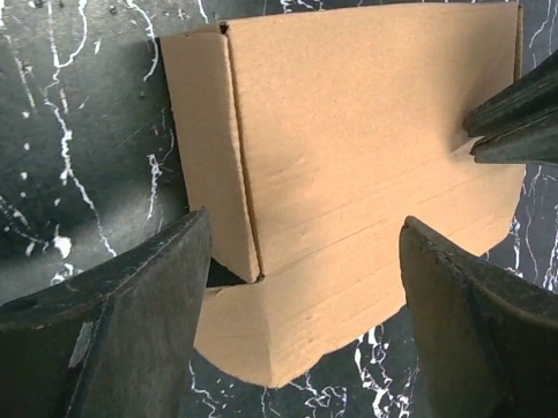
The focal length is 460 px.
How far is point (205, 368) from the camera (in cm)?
22.4
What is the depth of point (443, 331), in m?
0.098
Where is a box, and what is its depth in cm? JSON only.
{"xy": [320, 118], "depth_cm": 17.2}
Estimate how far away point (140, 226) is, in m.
0.190
